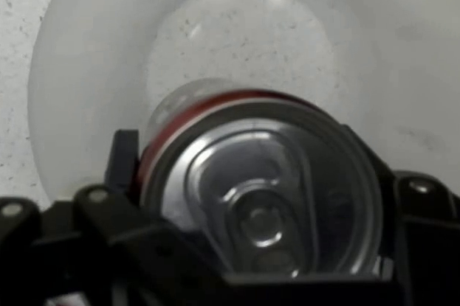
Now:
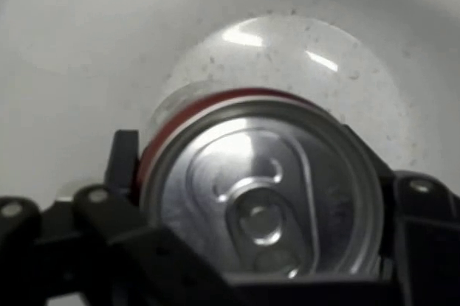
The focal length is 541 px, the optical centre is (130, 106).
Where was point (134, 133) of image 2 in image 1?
on the gripper
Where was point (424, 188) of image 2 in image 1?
on the gripper
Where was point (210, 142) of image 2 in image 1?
moved
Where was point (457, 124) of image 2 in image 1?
[367, 56]
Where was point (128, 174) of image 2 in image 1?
on the gripper
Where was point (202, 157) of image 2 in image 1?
moved
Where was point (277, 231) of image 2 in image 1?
moved
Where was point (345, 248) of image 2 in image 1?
moved
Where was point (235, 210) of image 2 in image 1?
moved
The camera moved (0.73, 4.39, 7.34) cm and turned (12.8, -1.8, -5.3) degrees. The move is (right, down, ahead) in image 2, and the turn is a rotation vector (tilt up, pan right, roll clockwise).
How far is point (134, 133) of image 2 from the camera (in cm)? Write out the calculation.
Match in image 1: it moves with the camera, so can't triangulate
Depth ≈ 15.8 cm
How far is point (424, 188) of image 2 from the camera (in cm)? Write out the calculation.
Match in image 1: it moves with the camera, so can't triangulate
Depth ≈ 12.3 cm
